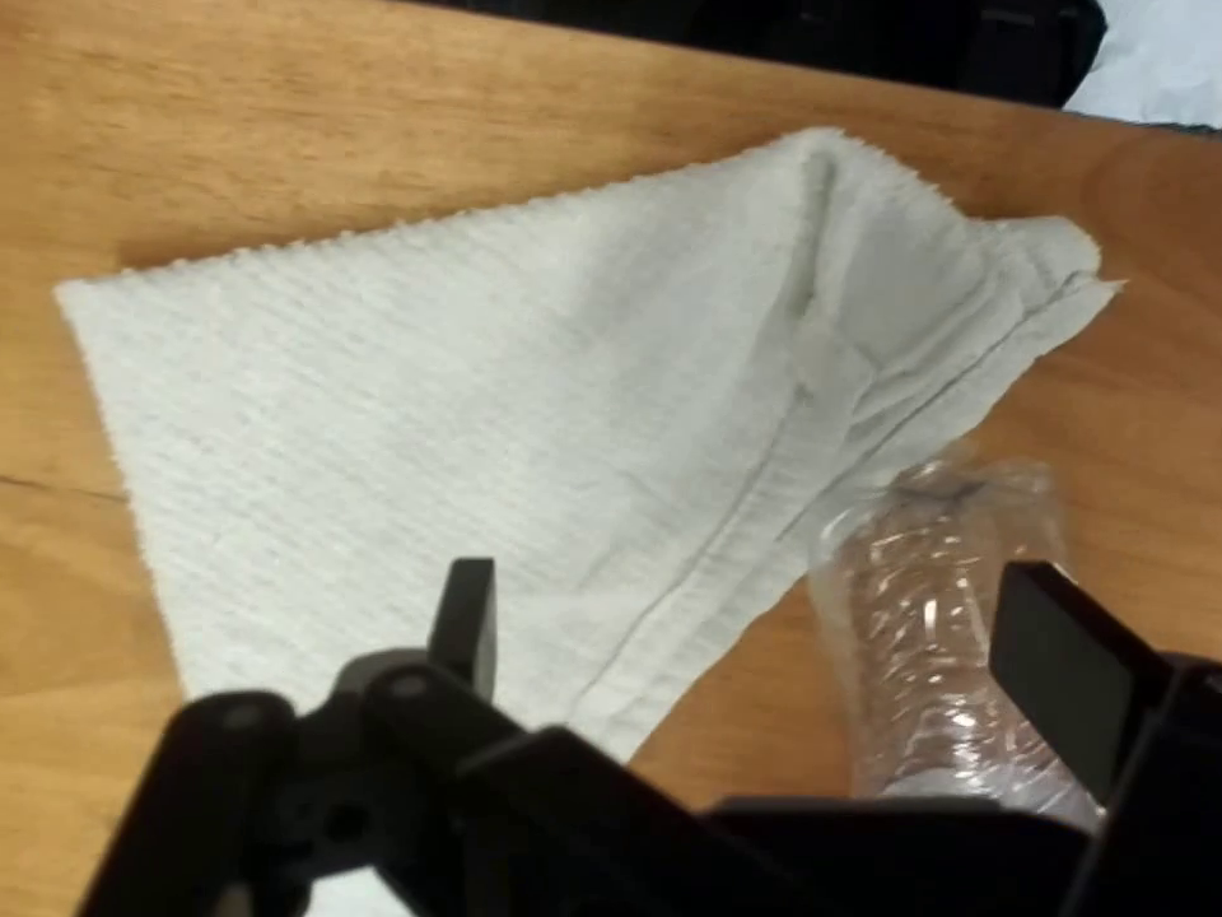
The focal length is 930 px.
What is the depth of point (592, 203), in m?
0.228
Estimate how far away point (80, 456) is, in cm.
27.1
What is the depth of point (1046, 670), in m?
0.143
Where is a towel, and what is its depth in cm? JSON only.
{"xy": [480, 446], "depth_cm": 24.7}
